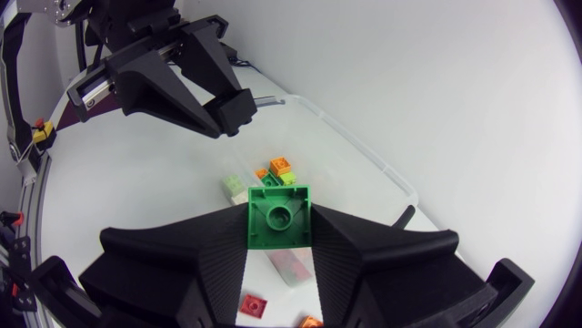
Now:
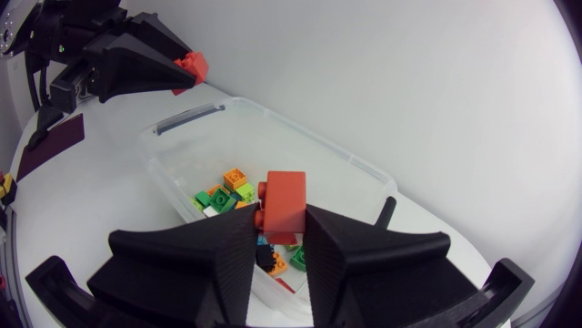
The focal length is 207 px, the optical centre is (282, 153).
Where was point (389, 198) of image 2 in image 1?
[410, 206]
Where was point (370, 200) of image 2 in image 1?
[392, 206]
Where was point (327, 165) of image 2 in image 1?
[364, 170]
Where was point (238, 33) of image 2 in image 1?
[299, 32]
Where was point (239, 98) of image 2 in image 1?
[299, 97]
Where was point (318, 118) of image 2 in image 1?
[361, 127]
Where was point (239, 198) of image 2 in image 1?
[282, 183]
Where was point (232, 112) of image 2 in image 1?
[291, 107]
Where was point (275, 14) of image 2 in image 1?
[336, 21]
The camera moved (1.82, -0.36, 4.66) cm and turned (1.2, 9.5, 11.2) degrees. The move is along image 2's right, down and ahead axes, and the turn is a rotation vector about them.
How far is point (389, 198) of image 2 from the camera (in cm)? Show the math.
In image 1: (410, 206)
Lens distortion: too large to triangulate
Depth by eye ≈ 18.9 cm
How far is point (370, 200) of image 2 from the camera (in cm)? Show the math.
In image 1: (392, 206)
Lens distortion: too large to triangulate
Depth by eye ≈ 23.9 cm
